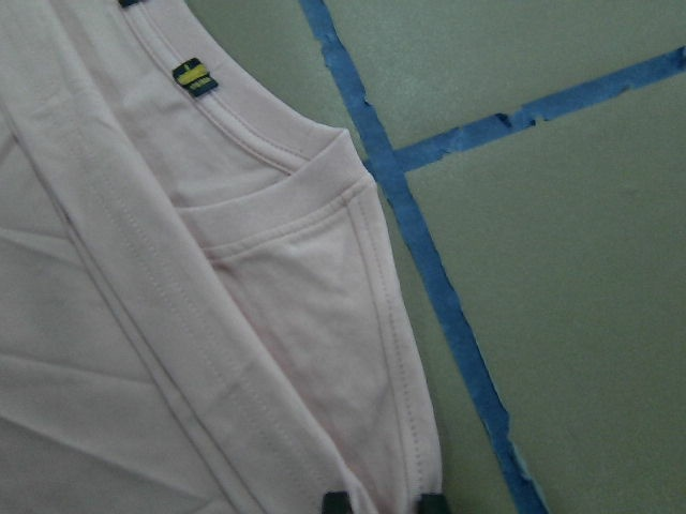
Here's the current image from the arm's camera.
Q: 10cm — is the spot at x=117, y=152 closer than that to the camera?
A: No
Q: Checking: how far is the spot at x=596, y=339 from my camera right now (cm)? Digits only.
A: 16.5
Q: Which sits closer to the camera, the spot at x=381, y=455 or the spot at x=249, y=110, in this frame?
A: spot at x=381, y=455
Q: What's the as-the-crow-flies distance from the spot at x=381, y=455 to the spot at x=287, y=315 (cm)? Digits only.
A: 5.5
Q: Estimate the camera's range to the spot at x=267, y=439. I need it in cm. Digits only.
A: 15.8
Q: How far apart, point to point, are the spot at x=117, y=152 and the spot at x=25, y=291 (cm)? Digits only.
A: 6.0
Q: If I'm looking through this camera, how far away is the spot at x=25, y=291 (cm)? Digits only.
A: 17.5
